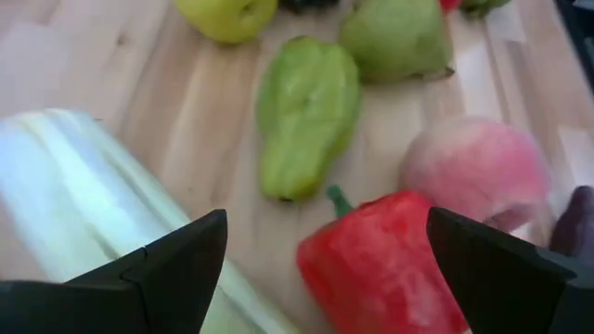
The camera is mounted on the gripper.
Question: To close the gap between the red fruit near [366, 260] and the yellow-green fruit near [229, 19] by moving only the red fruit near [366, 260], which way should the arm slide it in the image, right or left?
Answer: Left

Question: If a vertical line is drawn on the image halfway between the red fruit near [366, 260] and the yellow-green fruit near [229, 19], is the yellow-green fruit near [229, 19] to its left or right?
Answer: Left

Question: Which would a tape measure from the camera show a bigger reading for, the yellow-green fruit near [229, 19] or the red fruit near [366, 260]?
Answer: The yellow-green fruit

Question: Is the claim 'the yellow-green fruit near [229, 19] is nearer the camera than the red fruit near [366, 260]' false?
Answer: Yes

